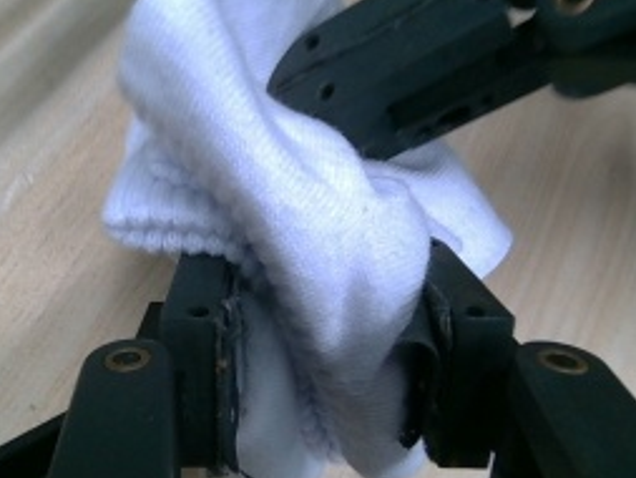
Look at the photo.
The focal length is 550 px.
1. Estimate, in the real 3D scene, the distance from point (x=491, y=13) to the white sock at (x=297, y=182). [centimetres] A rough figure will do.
4cm
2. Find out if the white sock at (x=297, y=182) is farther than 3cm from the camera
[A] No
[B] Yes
B
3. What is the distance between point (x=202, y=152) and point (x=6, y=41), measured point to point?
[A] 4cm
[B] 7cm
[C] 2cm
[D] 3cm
B
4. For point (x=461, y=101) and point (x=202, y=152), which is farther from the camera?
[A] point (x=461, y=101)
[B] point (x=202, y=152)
A
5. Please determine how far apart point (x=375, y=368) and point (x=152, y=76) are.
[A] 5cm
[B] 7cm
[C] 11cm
A
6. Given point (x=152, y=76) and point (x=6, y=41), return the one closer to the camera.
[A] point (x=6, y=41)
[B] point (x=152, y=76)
B
